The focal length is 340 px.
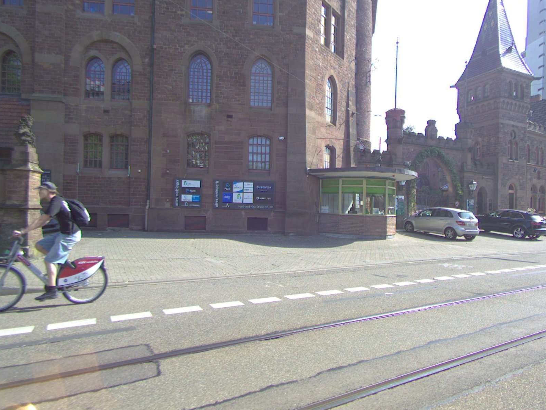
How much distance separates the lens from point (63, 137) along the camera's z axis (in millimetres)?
15973

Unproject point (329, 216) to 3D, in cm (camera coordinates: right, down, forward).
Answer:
(276, 56, 1650)

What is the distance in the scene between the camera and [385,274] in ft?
26.5

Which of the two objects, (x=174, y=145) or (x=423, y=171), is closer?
(x=174, y=145)

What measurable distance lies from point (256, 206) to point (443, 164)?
606 inches

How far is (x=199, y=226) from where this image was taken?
1637 cm

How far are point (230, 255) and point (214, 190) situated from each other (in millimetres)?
6539

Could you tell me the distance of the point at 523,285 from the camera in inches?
272

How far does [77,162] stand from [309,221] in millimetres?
11385

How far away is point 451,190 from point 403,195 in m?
4.91

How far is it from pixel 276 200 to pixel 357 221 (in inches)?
159

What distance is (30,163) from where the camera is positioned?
816 centimetres

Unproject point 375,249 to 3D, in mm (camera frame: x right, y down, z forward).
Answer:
(3816, 1594, 12555)

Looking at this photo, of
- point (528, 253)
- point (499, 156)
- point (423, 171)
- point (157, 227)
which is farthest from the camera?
point (423, 171)

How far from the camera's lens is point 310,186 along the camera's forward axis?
1674 cm

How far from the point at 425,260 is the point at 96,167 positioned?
48.8 feet

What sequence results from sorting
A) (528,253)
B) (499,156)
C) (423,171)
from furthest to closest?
1. (423,171)
2. (499,156)
3. (528,253)

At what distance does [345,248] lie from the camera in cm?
1278

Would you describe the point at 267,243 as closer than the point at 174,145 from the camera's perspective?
Yes

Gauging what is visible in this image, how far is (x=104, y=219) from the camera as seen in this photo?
5.42m

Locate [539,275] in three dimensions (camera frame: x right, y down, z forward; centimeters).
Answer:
(658, 168, 822)

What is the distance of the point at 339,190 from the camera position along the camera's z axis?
16.3 m
